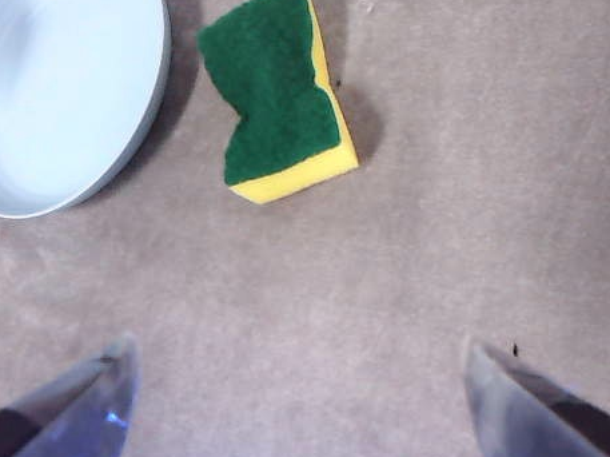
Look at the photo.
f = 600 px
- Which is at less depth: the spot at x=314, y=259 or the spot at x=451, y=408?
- From the camera's viewpoint, the closer of the spot at x=314, y=259 and the spot at x=451, y=408 is the spot at x=451, y=408.
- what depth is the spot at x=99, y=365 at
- Looking through the camera, the spot at x=99, y=365 is about 3.7 inches away.
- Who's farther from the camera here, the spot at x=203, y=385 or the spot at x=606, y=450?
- Comparing the spot at x=606, y=450 and the spot at x=203, y=385, the more distant object is the spot at x=203, y=385.
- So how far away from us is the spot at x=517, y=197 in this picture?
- The camera is separated from the spot at x=517, y=197 by 10.9 inches.
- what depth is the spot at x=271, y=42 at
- From the lens, the spot at x=271, y=42 is about 12.2 inches away.
